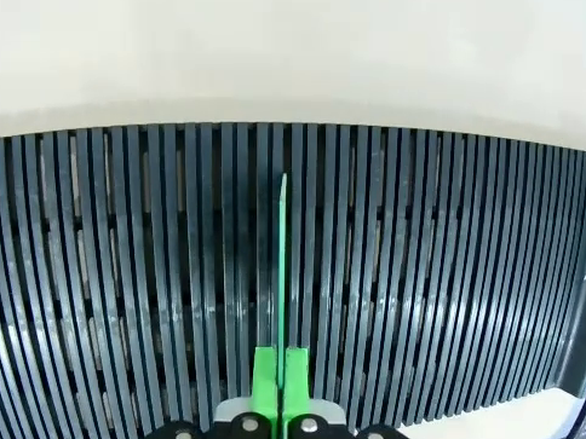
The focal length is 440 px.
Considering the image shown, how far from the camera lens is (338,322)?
0.22 m

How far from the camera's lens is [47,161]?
168 millimetres

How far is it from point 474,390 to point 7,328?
0.926 ft

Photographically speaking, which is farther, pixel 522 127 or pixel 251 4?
pixel 522 127

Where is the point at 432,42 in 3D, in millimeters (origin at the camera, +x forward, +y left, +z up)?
(223, -79, 101)

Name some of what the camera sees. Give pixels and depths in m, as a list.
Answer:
- long ribbed rack [68,293]: 0.183 m

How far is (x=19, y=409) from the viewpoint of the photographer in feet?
0.61

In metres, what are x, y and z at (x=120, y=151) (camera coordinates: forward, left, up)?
(0.175, 0.074, 0.030)

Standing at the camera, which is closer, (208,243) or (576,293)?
(208,243)

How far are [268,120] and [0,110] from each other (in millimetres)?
135

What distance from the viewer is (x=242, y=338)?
0.21 meters

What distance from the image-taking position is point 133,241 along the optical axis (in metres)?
0.19

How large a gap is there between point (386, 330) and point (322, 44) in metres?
0.16

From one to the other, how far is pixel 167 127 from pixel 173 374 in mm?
121

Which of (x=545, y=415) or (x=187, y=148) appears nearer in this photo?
(x=187, y=148)

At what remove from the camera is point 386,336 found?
0.760 feet

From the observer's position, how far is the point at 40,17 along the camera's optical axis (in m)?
0.17

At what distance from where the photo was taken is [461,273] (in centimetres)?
23.3
